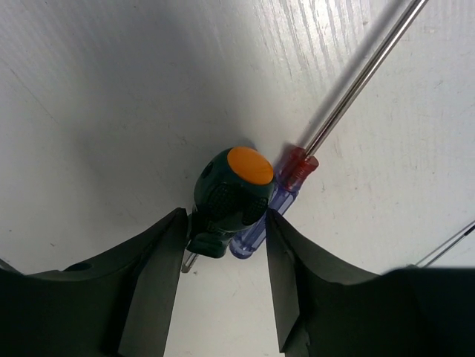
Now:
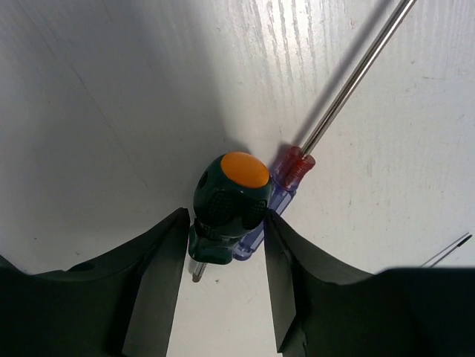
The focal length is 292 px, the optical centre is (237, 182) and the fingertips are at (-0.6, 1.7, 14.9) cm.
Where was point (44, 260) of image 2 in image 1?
[17, 253]
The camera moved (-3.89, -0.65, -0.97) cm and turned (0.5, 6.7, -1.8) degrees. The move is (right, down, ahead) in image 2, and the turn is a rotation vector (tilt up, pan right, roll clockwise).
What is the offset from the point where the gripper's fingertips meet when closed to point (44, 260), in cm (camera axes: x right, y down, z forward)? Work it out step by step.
Same point in image 1: (17, 253)
Lens distortion: small
Without the rotation = (17, 253) rotated by (-0.5, -6.7, 1.8) degrees = (-45, 255)
Disparity in x = -45 − 44 = -89 px
Pixels from centre = -45 − 237 = -282 px
Depth = (focal length × move right − pixels from centre × move ahead) / disparity = (292 × (-3.89) − (-282) × (-0.97)) / (-89) = (-1135.88 − 273.54) / (-89) = -1409.42 / (-89) = 15.8 cm
Right of the camera ≈ -10.6 cm
Down from the camera ≈ 4.3 cm
From the fingertips = (right, down, depth) − fingertips = (-10.6, 4.3, 15.8) − (-0.6, 1.7, 14.9) = (-10.0, 2.6, 0.9) cm
Between the fingers? no
